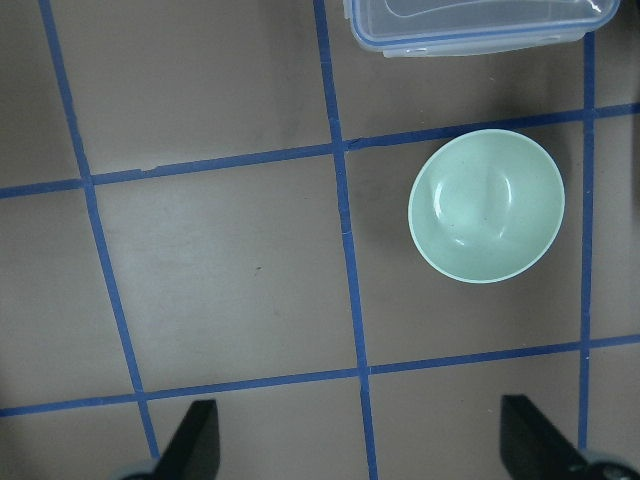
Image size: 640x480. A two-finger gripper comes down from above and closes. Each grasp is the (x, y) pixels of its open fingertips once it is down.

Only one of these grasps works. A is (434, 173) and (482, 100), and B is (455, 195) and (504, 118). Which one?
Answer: B

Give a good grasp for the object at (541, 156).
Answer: [[477, 200], [522, 126]]

